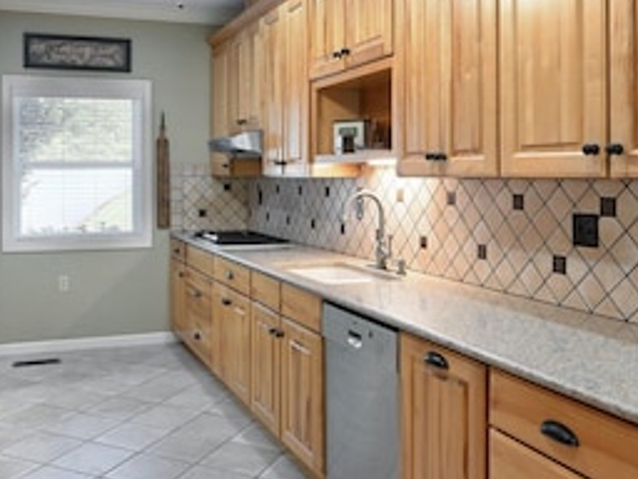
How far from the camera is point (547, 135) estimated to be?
2.07 metres

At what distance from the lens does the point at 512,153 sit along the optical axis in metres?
2.20

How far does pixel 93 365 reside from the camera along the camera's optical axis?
4.74 m

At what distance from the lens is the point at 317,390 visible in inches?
113

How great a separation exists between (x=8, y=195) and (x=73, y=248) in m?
0.61

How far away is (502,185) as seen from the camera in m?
2.71

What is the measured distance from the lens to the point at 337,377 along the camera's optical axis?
8.92 feet

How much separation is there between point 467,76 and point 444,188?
78 cm

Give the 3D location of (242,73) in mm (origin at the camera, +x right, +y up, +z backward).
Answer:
(-545, 1171, -4620)

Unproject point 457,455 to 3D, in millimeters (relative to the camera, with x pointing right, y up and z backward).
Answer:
(378, -597, -2030)

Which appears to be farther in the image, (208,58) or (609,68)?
(208,58)

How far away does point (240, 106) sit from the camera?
184 inches

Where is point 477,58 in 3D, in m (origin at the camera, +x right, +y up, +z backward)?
(0.53, 0.62, -2.31)

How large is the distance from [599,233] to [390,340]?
0.77m

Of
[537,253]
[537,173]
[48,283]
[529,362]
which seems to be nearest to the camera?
[529,362]

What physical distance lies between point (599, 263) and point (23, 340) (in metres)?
4.12

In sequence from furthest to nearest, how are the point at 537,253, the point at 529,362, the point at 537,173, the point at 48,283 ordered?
the point at 48,283, the point at 537,253, the point at 537,173, the point at 529,362

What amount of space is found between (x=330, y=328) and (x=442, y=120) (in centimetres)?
92

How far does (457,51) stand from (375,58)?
62 centimetres

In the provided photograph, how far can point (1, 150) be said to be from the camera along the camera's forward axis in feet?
15.6

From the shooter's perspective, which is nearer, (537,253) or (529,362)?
(529,362)

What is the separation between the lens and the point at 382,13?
288 centimetres
